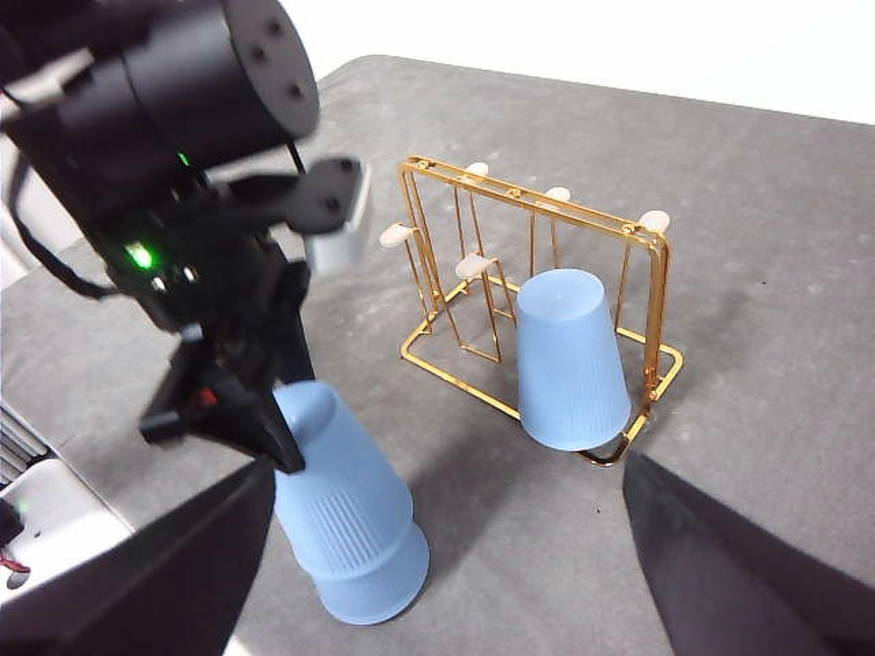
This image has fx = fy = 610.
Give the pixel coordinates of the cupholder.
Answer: x=533, y=200
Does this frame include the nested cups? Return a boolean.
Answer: True
